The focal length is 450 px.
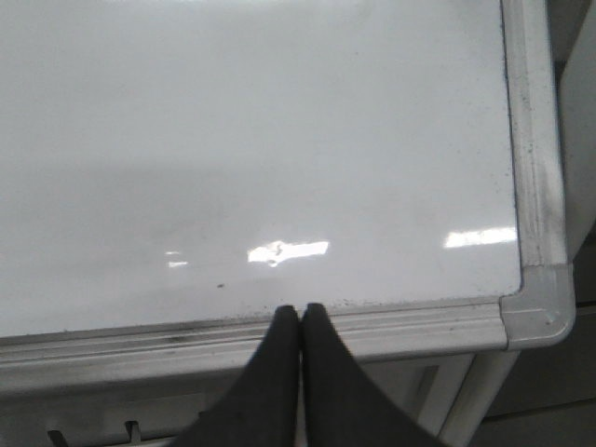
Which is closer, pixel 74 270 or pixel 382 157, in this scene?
pixel 74 270

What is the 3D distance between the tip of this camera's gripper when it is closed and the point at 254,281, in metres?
0.07

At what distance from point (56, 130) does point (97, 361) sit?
0.09 m

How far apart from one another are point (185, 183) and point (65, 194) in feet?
0.15

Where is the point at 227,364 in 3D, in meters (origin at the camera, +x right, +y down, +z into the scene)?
(-0.030, 0.060, 0.183)

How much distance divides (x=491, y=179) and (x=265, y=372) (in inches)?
6.48

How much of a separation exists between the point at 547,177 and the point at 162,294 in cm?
17.6

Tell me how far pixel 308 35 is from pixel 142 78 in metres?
0.07

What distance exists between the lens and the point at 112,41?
186 millimetres

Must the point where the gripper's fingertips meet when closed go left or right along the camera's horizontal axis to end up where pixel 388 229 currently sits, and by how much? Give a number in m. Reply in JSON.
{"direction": "right", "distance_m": 0.038}

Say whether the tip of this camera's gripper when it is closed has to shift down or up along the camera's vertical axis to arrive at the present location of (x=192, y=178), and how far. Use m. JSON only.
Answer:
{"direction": "up", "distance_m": 0.046}

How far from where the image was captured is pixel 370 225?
199 millimetres

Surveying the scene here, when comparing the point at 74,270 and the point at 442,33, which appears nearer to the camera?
the point at 74,270

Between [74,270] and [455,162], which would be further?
[455,162]

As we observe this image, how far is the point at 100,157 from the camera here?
0.18 metres

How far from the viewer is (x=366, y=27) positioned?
0.20 metres

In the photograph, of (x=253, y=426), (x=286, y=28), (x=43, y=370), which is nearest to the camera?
(x=253, y=426)

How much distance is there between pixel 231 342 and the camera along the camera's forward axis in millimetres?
184

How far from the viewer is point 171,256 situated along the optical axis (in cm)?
18.4

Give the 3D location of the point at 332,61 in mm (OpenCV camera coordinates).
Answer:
(14, -67, 201)

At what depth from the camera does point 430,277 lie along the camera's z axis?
19.9cm

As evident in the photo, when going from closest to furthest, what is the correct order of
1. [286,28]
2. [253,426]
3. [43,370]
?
[253,426] < [43,370] < [286,28]

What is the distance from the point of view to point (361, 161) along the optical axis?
0.20 meters

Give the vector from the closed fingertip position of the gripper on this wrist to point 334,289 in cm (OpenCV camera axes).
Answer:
(1.3, 0.0, 7.3)

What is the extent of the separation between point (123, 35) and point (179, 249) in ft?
0.29

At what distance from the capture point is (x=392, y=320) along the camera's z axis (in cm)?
19.3

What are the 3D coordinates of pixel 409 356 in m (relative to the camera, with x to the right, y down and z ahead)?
(0.044, 0.059, 0.189)
